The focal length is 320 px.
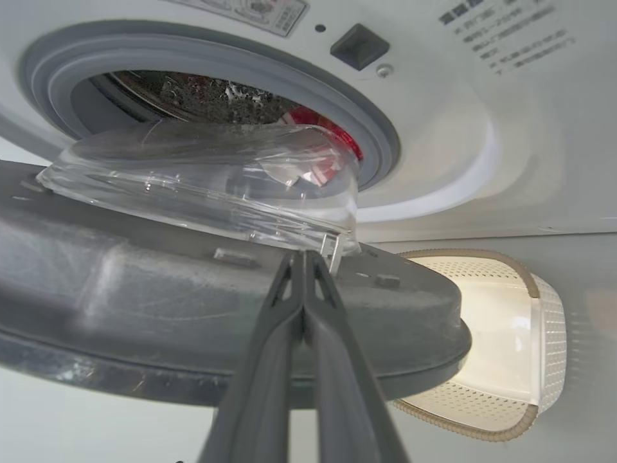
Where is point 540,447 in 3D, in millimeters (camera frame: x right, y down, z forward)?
(307, 285, 404)

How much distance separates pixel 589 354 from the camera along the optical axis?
40.0 cm

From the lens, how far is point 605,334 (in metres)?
0.395

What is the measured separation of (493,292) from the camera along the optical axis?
0.450m

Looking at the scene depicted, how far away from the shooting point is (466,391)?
49.1 cm

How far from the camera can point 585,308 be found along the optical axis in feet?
1.370

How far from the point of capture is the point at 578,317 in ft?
1.383

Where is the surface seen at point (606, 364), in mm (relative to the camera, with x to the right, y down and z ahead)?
(366, 163, 383)

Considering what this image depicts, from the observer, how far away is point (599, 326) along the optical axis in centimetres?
40.1

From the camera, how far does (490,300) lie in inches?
18.27

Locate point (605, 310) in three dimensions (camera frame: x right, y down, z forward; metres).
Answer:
(0.375, 0.100, 0.402)

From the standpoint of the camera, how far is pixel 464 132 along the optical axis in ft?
0.701
